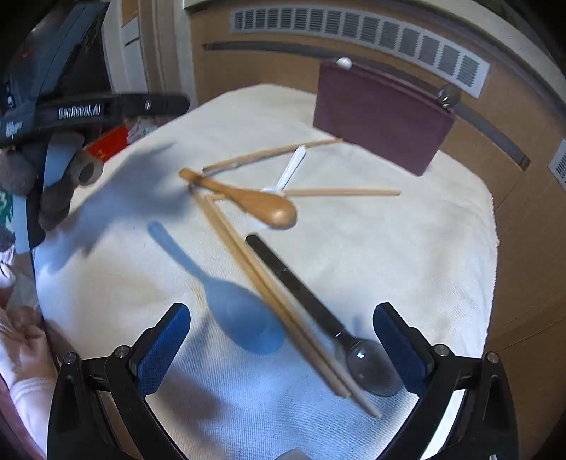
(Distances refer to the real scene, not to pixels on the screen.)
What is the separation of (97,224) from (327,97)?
0.33 metres

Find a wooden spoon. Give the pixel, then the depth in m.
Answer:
(255, 201), 0.189 m

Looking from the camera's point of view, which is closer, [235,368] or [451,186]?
[235,368]

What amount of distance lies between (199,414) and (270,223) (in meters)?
0.16

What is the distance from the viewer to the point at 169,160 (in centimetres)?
24.1

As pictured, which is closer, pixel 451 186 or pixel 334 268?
pixel 334 268

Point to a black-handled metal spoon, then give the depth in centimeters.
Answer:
(311, 304), 15.1 centimeters

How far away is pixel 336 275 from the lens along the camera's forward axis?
0.17 meters

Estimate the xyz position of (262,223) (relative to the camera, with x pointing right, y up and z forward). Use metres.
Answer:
(-0.017, 0.015, 0.191)

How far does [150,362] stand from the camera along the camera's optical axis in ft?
0.20

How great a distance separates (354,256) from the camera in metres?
0.18

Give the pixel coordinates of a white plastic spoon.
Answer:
(290,169)

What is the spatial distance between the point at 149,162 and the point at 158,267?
168 millimetres

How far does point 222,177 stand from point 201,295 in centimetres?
13.1

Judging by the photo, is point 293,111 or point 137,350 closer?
point 137,350

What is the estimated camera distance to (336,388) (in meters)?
0.12

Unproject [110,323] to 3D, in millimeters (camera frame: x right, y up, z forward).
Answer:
(-139, -68, 127)

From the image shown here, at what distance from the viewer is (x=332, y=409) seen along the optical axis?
10.8 centimetres

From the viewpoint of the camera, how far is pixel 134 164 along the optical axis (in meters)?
0.24

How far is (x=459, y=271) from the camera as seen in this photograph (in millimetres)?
160

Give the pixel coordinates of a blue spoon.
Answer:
(233, 304)
